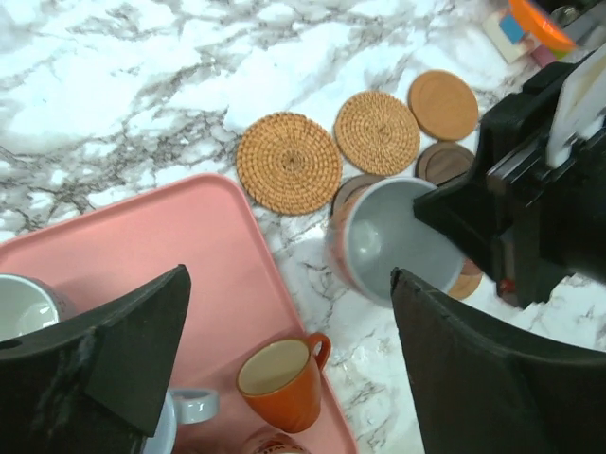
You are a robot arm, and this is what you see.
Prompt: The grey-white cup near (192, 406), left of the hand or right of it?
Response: left

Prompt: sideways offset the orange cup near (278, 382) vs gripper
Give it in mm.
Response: 14 to the left

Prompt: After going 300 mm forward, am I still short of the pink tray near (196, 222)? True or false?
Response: false

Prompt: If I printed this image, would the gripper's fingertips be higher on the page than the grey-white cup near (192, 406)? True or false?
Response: true

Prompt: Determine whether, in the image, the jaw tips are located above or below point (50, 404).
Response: above

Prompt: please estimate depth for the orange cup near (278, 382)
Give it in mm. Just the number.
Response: 287

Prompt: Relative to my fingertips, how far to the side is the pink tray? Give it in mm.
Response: 93 to the left

